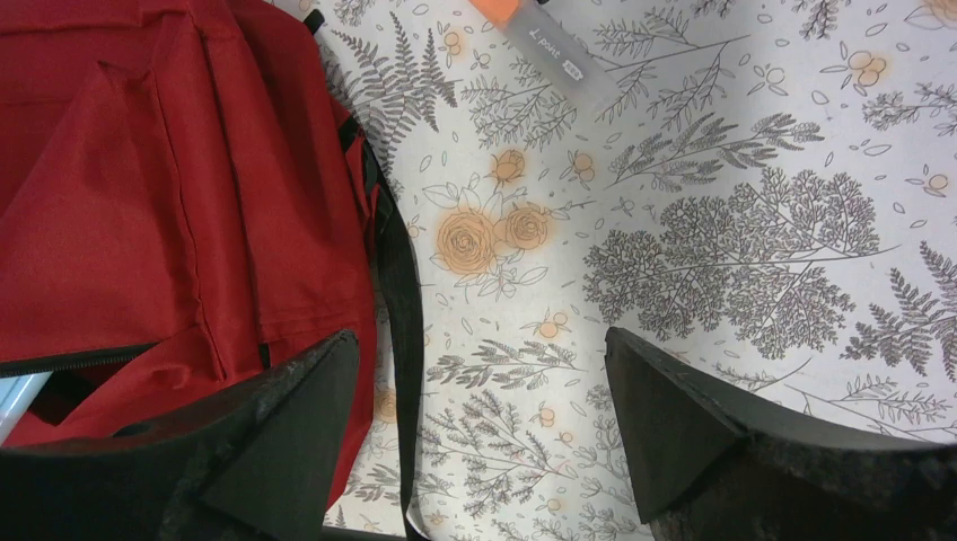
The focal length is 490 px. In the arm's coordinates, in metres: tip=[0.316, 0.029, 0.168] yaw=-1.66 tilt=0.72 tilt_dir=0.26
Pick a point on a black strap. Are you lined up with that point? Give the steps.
Black strap: pixel (397, 294)
Going straight down, the gripper lands at: (562, 252)
Offset right in the picture ≈ -0.110 m
Offset up in the picture ≈ -0.032 m
Picture right, in the arm's axes = (cos(yaw), sin(yaw)) = (cos(-1.66), sin(-1.66)) = (-0.089, -0.996)
Picture up, in the arm's axes = (-sin(yaw), cos(yaw)) = (0.996, -0.089)
Move = offset right × picture right + offset up × picture up = -0.110 × (-0.089, -0.996) + (-0.032) × (0.996, -0.089) = (-0.022, 0.112) m
Goal = tip + move = (0.316, 0.029) + (-0.022, 0.112) = (0.294, 0.141) m
Length of the move = √((-0.022)² + 0.112²) = 0.114 m
Lined up (within 0.02 m)? 0.114 ≥ 0.02, so no
